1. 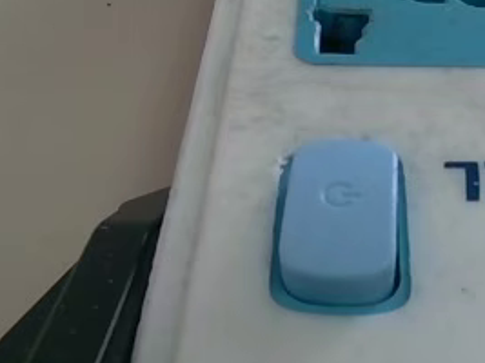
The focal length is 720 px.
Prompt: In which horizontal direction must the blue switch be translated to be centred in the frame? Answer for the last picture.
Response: left

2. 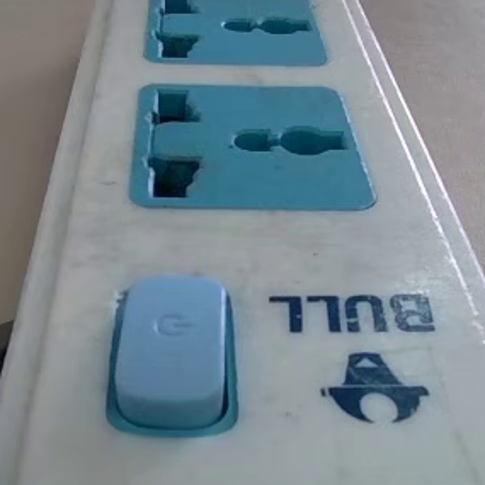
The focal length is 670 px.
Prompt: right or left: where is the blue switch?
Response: left

